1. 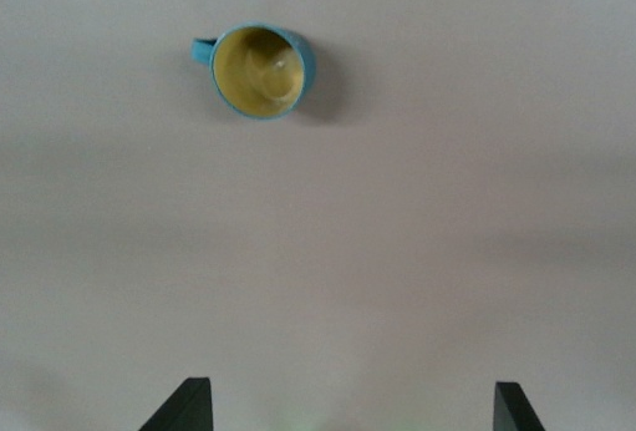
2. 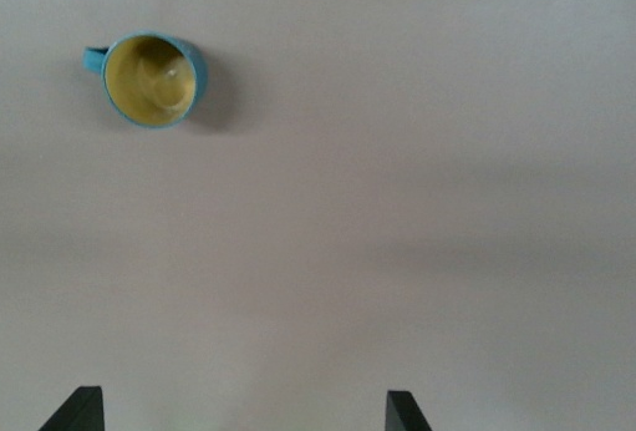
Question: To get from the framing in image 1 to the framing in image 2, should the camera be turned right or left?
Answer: right

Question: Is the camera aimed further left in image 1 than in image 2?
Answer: yes

